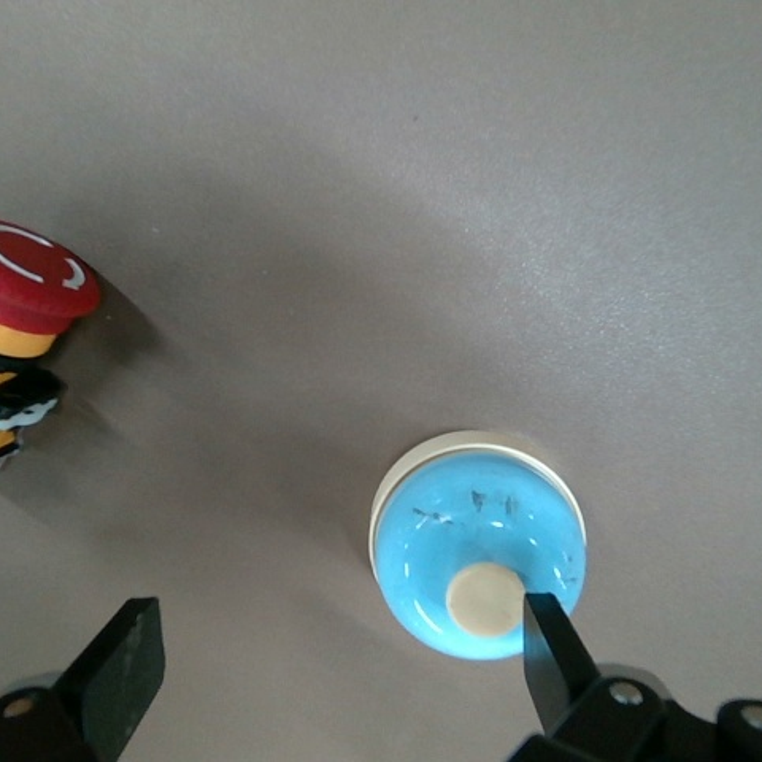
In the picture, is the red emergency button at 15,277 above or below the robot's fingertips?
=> Above
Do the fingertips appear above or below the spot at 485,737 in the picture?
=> Above
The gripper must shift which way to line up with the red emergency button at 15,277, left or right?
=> Left
